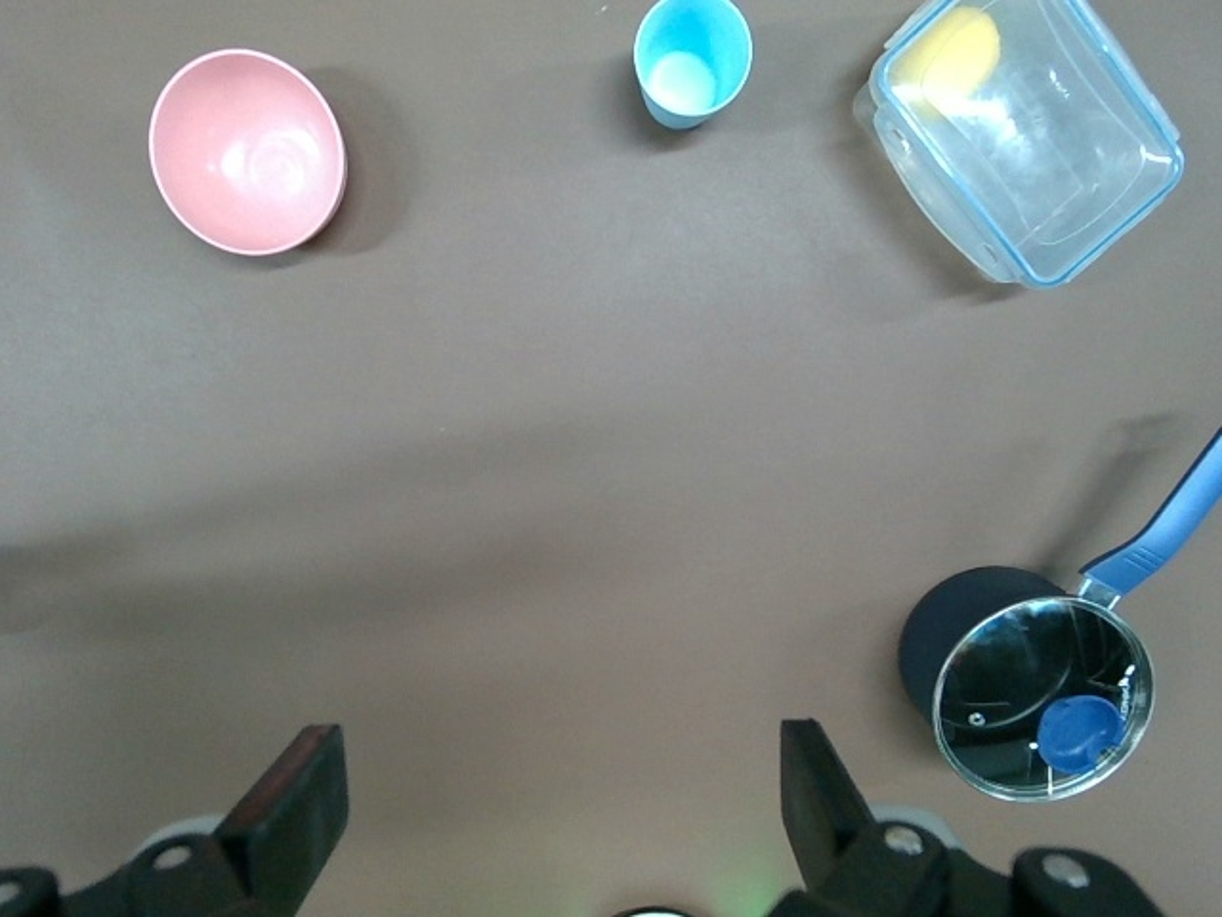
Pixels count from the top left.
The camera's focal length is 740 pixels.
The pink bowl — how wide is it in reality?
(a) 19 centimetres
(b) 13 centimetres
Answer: b
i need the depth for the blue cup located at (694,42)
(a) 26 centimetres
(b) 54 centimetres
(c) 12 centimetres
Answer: b
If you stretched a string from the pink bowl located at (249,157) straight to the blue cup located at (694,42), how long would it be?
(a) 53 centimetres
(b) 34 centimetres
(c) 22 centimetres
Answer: b
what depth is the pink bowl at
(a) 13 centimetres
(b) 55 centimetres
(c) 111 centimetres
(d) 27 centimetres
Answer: b
